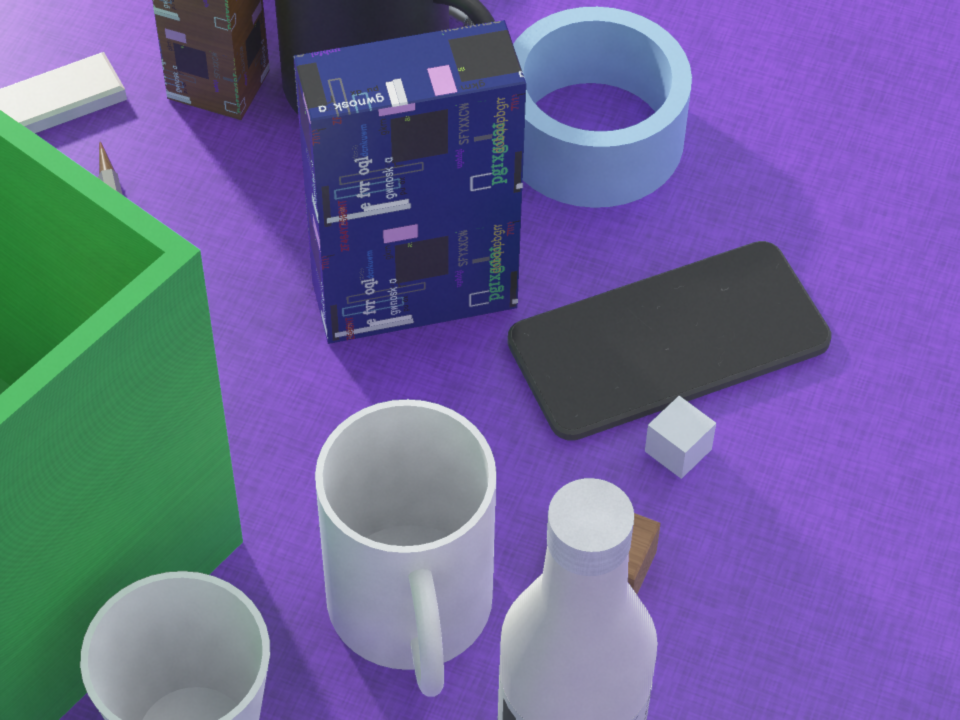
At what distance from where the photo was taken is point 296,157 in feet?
3.91

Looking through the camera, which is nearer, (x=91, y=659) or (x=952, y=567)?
(x=91, y=659)

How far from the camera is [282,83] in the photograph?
121.4cm

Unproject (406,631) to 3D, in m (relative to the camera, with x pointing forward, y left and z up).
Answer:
(0.990, 0.032, -0.118)

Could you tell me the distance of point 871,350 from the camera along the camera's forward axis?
1123 mm

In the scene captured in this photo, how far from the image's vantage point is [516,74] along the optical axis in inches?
39.42

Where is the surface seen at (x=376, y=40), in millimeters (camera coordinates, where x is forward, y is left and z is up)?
(1138, 52, 160)

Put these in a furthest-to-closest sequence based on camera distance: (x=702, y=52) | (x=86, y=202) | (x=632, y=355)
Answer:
(x=702, y=52), (x=632, y=355), (x=86, y=202)

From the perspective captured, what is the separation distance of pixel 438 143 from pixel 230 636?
0.24 m

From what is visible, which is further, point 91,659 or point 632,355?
point 632,355

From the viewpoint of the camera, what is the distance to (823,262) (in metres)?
1.15

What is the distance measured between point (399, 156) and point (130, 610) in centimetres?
23.4

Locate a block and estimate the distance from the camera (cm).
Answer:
[680, 437], 106.5 cm

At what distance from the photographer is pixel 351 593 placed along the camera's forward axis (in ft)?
3.21

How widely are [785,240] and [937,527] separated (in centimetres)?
18.0

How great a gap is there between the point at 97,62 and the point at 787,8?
37.7cm

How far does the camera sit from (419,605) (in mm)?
937

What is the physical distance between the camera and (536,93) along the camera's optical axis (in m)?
1.21
